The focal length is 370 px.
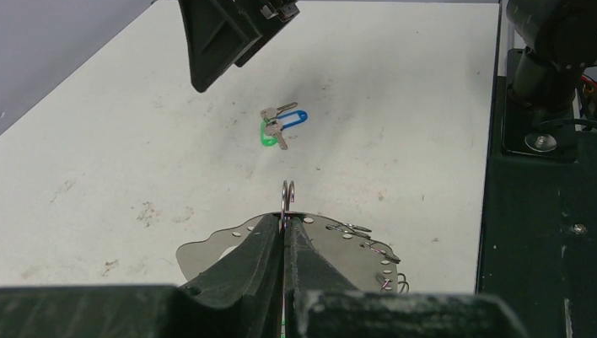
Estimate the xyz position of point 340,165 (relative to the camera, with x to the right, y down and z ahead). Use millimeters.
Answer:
(48, -4, 423)

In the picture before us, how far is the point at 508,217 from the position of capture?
0.346 meters

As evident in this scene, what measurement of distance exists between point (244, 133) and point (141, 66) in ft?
0.974

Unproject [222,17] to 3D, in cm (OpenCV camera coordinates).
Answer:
(-5.7, -11.3, 27.4)

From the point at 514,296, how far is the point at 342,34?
464 millimetres

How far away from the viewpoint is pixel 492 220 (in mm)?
347

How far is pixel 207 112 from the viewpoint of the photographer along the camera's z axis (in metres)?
0.530

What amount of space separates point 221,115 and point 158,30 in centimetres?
33.3

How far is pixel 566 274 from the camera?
0.993 feet

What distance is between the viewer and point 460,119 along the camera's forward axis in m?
0.443

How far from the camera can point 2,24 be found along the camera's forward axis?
1.934 feet

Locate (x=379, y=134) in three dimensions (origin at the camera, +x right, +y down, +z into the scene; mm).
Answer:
(98, -42, 447)

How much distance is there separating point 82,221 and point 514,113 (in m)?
0.524

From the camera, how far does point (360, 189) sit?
39.7 cm

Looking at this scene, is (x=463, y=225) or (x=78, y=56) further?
(x=78, y=56)

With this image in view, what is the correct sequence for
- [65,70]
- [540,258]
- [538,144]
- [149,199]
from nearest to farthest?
[540,258], [538,144], [149,199], [65,70]

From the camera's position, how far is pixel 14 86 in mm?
625

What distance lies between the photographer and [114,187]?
1.502 feet

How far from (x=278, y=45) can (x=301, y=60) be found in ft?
0.213

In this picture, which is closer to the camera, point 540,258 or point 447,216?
point 540,258

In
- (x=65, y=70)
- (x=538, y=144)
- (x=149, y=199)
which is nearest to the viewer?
(x=538, y=144)

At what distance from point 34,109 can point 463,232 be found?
0.678 metres

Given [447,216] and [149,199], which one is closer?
[447,216]
